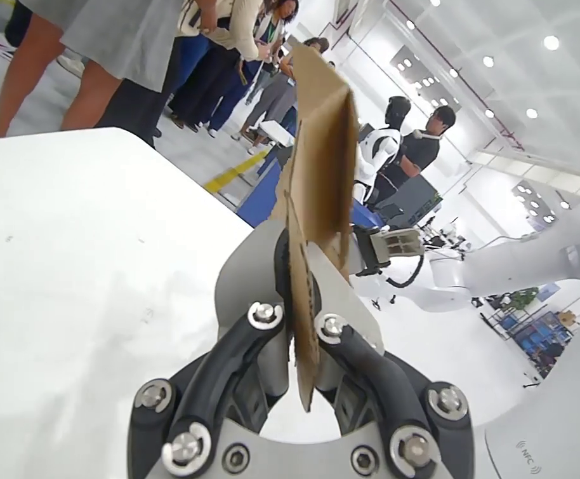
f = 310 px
<question>Find out if pixel (533, 311) is farther than 11 metres from the camera
(Y/N)</question>
<answer>N.</answer>
<question>Estimate the real-world distance between pixel (558, 199) and pixel (105, 424).</question>
<answer>7.731 metres.</answer>
<question>Which one is deeper in the image, pixel (247, 360) or pixel (558, 199)?</question>
<answer>Pixel (558, 199).</answer>
